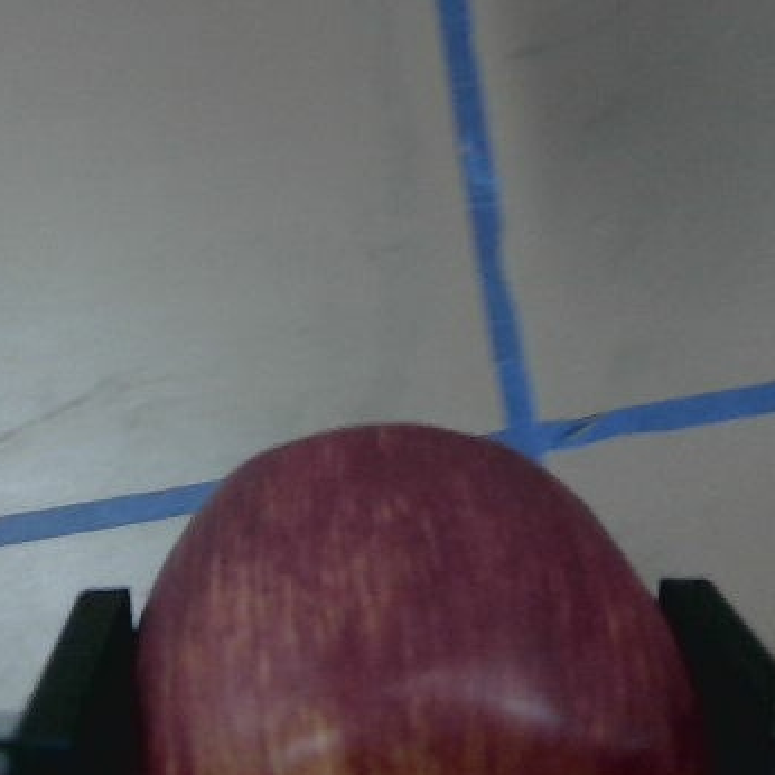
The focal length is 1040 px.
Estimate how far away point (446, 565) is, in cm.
12.8
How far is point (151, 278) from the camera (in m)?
0.33
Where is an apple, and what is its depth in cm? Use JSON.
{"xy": [390, 605], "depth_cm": 12.5}
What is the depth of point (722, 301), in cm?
32.5
